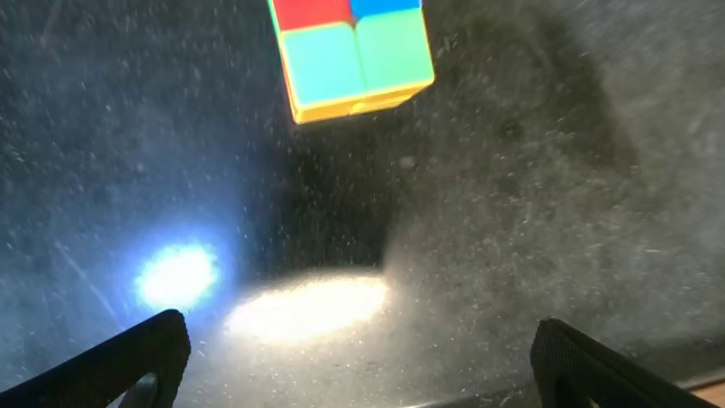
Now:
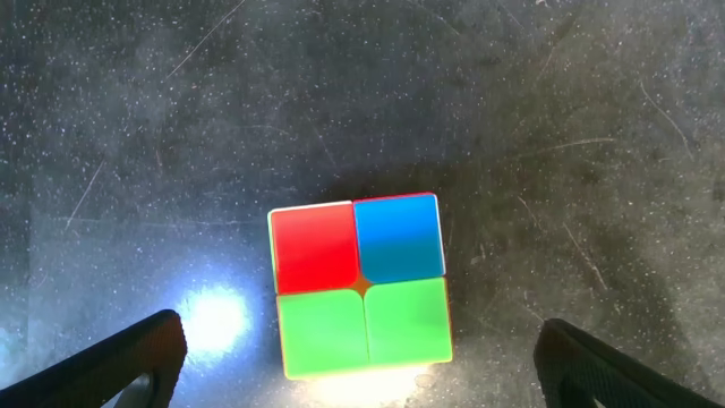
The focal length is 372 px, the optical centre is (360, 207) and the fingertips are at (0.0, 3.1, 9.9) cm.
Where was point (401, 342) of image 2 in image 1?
[390, 68]
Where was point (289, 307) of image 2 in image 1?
[293, 43]
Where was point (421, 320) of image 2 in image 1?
[405, 46]
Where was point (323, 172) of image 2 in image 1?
out of view
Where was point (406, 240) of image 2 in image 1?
out of view
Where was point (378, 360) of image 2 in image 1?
[373, 86]
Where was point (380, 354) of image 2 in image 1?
[373, 79]
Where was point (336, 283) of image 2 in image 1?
[330, 17]
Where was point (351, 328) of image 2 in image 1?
[347, 57]
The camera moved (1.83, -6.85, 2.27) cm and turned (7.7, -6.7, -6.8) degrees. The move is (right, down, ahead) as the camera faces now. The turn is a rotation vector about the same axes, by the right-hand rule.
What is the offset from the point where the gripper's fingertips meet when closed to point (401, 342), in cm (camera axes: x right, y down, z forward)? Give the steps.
Same point in image 1: (390, 68)
Lens distortion: small
Corrected for the turn = (390, 68) rotated by (-7.7, 6.7, 6.8) degrees = (445, 127)
Disparity in y = 127 − 342 = -215 px
Pixels from centre = 127 − 207 = -80 px
Depth = (focal length × move down − pixels from centre × move ahead) ÷ disparity = (372 × (-6.85) − (-80) × 2.27) ÷ (-215) = (-2548.2 − (-181.6)) ÷ (-215) = -2366.6 ÷ (-215) = 11.0 cm
Right of the camera = (x − centre x) × depth ÷ focal length = (401 − 360) × 11.0 ÷ 372 = 1.2 cm
Down from the camera = (y − centre y) × depth ÷ focal length = (342 − 207) × 11.0 ÷ 372 = 4.0 cm
Offset = (right, down, depth) − fingertips = (1.2, 4.0, 11.0) − (0.0, 3.1, 9.9) = (1.2, 0.9, 1.1) cm
Would the fingertips close on that exact spot? maybe
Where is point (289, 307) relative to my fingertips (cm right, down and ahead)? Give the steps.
Same point in image 1: (293, 43)
Lens distortion: small
Corrected for the turn = (293, 43) rotated by (-7.7, 6.7, 6.8) degrees = (355, 97)
Disparity in y = 97 − 307 = -210 px
Pixels from centre = 97 − 207 = -110 px
Depth = (focal length × move down − pixels from centre × move ahead) ÷ disparity = (372 × (-6.85) − (-110) × 2.27) ÷ (-210) = (-2548.2 − (-249.7)) ÷ (-210) = -2298.5 ÷ (-210) = 10.9 cm
Right of the camera = (x − centre x) × depth ÷ focal length = (289 − 360) × 10.9 ÷ 372 = -2.1 cm
Down from the camera = (y − centre y) × depth ÷ focal length = (307 − 207) × 10.9 ÷ 372 = 2.9 cm
Offset = (right, down, depth) − fingertips = (-2.1, 2.9, 10.9) − (0.0, 3.1, 9.9) = (-2.1, -0.2, 1.0) cm
Would the fingertips close on that exact spot? maybe
